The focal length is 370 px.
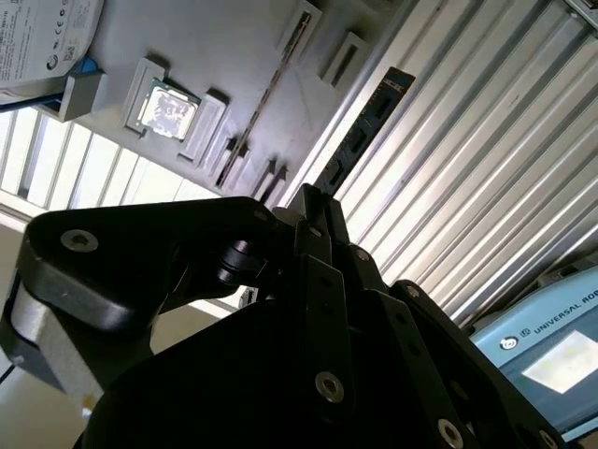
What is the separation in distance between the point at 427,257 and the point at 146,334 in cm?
31.5

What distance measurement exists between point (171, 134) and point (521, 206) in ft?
0.984

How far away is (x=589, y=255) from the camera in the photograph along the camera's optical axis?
347 millimetres

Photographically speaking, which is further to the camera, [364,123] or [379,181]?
[379,181]

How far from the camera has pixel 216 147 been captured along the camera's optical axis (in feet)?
0.943

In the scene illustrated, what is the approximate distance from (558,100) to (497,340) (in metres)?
0.215

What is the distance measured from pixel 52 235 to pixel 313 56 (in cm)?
23.1

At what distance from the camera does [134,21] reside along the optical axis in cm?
24.8

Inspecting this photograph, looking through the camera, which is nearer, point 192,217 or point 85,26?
point 192,217

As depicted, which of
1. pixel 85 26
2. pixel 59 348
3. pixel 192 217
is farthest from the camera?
pixel 85 26

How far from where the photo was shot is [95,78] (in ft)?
0.841

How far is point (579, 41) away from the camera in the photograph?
261 millimetres

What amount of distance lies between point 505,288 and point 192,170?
0.318m

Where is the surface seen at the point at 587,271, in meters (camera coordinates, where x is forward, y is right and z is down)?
(0.318, 0.252, 0.042)

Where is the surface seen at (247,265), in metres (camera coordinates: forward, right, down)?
(0.105, -0.014, 0.012)

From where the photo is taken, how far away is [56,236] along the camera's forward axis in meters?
0.070

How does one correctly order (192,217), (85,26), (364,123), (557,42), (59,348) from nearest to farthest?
(59,348)
(192,217)
(364,123)
(85,26)
(557,42)

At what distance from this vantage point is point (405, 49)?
0.863 ft

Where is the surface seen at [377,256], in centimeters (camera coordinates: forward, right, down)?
(34.7, 7.5, 3.1)

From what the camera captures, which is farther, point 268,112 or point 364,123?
point 268,112

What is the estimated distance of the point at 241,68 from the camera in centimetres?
26.3

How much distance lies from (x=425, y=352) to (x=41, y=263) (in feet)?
0.260

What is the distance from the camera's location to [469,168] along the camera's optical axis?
305 millimetres
